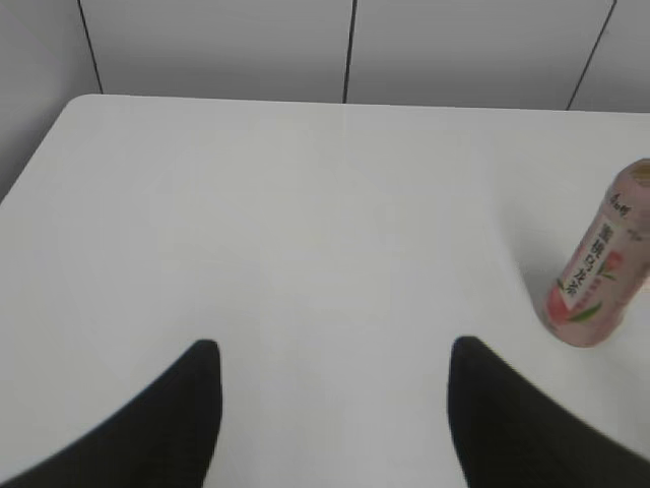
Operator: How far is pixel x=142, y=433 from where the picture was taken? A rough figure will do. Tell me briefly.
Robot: Pixel x=142, y=433 sits 3 inches from the camera.
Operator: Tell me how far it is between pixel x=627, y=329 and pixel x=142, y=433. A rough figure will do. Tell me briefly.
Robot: Pixel x=627, y=329 and pixel x=142, y=433 are 19 inches apart.
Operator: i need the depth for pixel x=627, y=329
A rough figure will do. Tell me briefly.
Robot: The distance between the lens and pixel x=627, y=329 is 18 inches.
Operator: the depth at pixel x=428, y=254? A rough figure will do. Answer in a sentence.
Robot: The distance from the camera to pixel x=428, y=254 comes out to 20 inches.
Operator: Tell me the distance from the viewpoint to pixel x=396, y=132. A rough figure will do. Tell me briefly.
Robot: The z-distance from the camera to pixel x=396, y=132 is 26 inches.
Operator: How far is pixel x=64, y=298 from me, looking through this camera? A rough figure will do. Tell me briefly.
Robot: The distance between the lens and pixel x=64, y=298 is 17 inches.
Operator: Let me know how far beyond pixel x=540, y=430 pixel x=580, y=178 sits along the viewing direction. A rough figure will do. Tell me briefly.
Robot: The extra depth of pixel x=580, y=178 over pixel x=540, y=430 is 21 inches.
